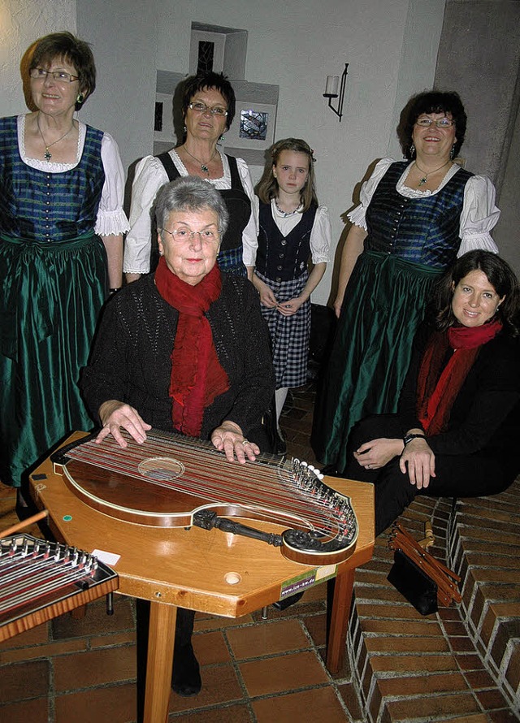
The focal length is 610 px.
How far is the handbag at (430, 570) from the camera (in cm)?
179.2
